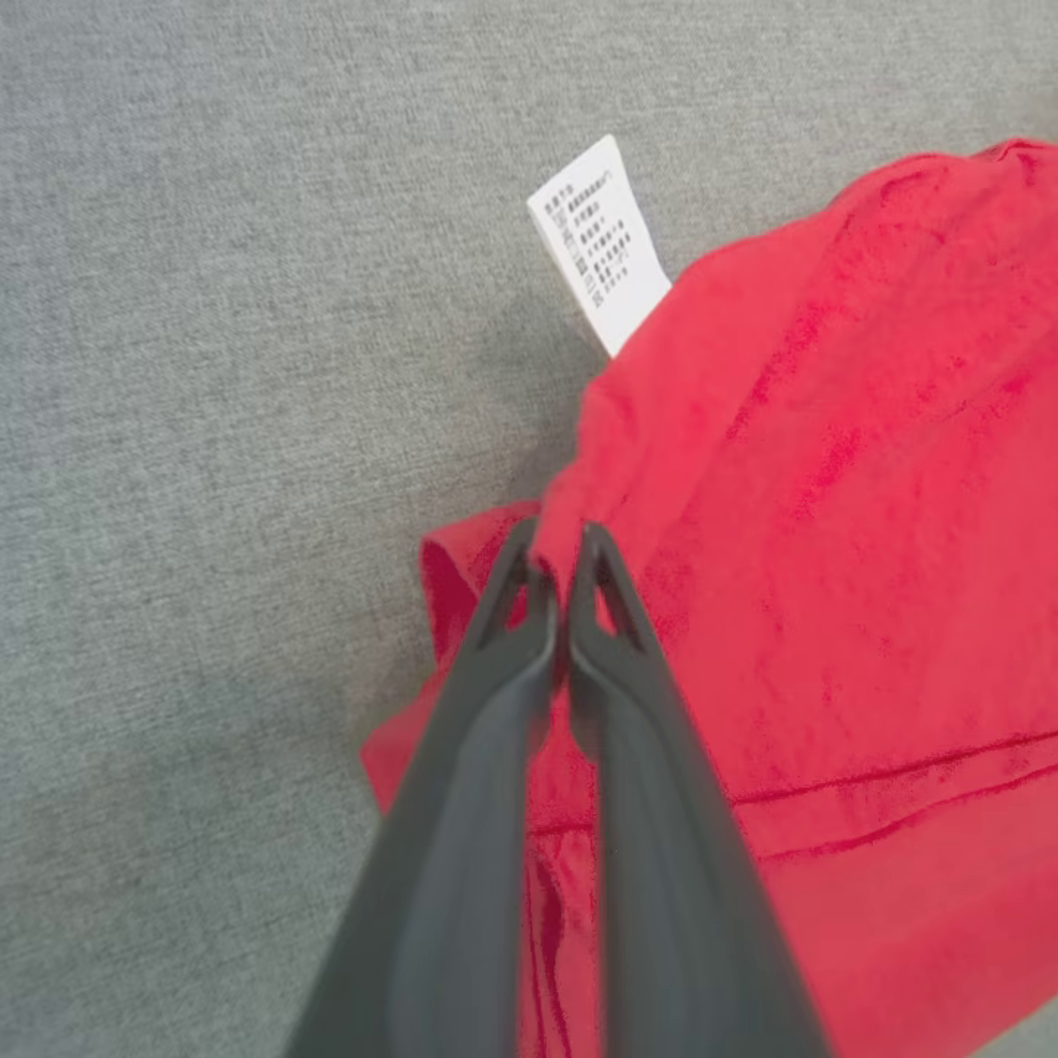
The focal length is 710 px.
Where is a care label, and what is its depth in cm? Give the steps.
Position in the image: (604, 243)
Endpoints: (566, 166), (645, 316)
Apparent span = √((645 − 566)² + (316 − 166)²) = 170 px
Real span ≈ 3.2 cm
Depth = focal length × real span / apparent span = 710 × 3.2 / 170 = 13.4 cm
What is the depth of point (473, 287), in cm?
17.1
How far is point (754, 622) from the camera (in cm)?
17.7
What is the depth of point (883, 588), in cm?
18.9
